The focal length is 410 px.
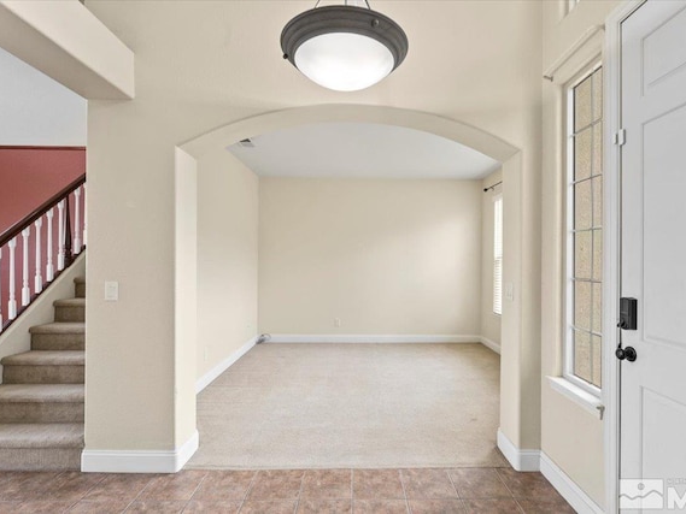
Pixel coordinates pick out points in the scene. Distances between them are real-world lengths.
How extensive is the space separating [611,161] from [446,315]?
533cm

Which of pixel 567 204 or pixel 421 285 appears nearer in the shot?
pixel 567 204

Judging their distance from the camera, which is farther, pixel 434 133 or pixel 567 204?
pixel 434 133

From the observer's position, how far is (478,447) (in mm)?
3042

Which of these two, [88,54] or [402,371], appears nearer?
[88,54]

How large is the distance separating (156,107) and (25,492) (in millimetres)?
2528

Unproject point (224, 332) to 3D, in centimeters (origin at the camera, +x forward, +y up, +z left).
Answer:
(531, -98, 151)

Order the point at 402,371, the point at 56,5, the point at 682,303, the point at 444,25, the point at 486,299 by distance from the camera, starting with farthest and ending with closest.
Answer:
the point at 486,299, the point at 402,371, the point at 444,25, the point at 56,5, the point at 682,303

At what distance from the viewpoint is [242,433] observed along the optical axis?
3.35 meters

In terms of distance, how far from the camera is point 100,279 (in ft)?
9.13

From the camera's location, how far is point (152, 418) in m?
2.76

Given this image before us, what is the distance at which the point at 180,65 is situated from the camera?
2770mm

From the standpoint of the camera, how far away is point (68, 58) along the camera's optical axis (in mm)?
2227

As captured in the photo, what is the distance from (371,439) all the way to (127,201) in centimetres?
249

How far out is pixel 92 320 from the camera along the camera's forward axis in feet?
9.10

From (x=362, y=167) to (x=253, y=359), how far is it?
3.27 m

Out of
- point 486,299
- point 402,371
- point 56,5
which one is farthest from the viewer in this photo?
point 486,299

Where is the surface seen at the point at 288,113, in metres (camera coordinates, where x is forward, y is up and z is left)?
(2.77, 0.96, 0.36)

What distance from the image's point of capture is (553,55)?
2.56 m

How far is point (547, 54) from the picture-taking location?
264cm

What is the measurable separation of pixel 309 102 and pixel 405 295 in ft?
15.8

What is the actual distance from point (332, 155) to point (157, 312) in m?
3.54

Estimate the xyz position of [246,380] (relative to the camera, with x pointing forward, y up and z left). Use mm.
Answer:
(4823, -1451, 1122)
